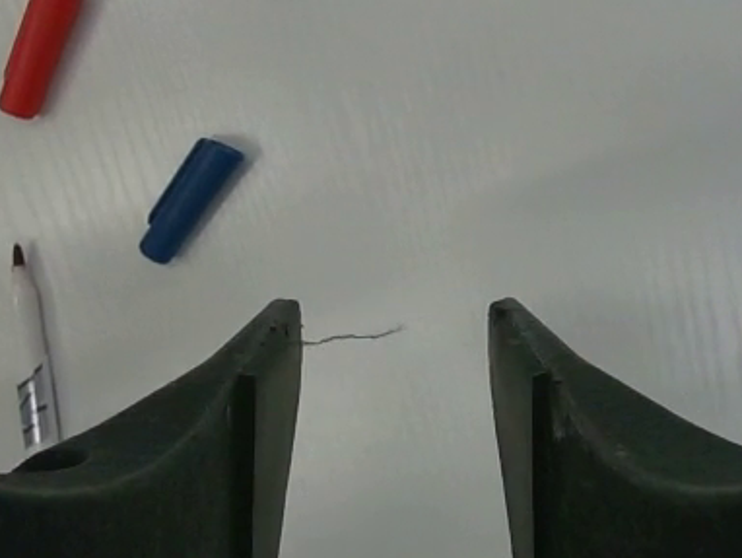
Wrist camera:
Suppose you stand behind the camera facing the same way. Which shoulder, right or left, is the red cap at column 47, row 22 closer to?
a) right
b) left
b)
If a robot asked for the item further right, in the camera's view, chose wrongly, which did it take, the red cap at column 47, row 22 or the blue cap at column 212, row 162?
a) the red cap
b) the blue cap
a)
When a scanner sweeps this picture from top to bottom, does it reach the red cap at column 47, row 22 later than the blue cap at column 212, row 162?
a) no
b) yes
a)
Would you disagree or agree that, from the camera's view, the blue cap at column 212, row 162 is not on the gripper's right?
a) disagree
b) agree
b)
